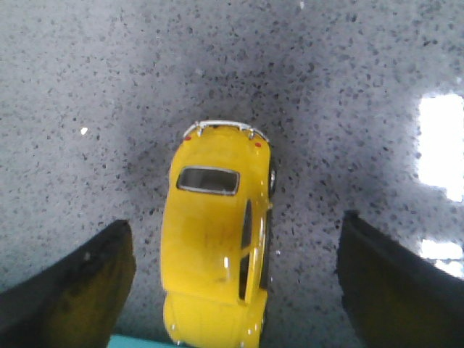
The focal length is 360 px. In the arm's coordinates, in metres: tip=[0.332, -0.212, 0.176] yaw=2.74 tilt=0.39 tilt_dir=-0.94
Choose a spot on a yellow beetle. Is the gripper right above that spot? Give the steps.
Yellow beetle: pixel (216, 219)
Where the gripper would land: (244, 245)
Offset right in the image: about -0.010 m
Offset up in the image: about 0.009 m
Image right, in the arm's axes = (cos(yaw), sin(yaw)) = (cos(2.74), sin(2.74)) = (-0.920, 0.391)
Image up, in the arm's axes = (-sin(yaw), cos(yaw)) = (-0.391, -0.920)
Move = offset right * image right + offset up * image up = -0.010 * (-0.920, 0.391) + 0.009 * (-0.391, -0.920) = (0.006, -0.012) m
Goal = tip + move = (0.332, -0.212) + (0.006, -0.012) = (0.338, -0.224) m
Length of the move = sqrt(0.006^2 + (-0.012)^2) = 0.013 m
Lined up (within 0.02 m)? 0.013 < 0.02, so yes
